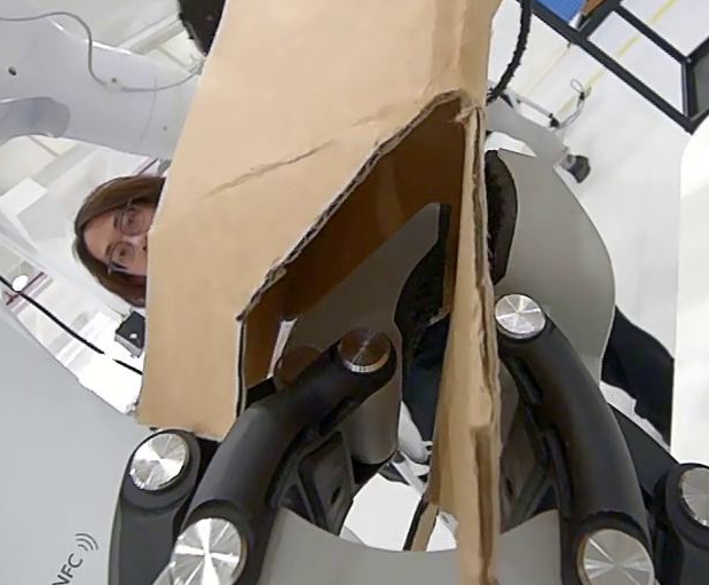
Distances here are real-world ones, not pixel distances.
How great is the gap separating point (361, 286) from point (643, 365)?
0.901 meters

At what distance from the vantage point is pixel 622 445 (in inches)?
2.89

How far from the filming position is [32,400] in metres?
0.341

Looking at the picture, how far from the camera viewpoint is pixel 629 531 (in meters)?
0.063

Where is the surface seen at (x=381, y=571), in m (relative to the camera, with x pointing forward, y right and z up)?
(0.066, 0.003, -0.031)

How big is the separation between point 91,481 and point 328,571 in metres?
0.318

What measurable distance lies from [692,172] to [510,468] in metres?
0.394

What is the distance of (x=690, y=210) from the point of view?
14.45 inches

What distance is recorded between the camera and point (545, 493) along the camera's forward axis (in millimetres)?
78

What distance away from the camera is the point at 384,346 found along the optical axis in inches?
3.68

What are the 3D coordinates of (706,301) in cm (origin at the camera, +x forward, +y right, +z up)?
(31.0, 20.8, -1.1)

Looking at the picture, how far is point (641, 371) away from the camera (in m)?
0.874

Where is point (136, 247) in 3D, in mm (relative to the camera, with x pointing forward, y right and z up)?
(969, -369, 73)

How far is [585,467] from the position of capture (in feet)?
0.232

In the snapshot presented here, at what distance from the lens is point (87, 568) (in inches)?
12.56
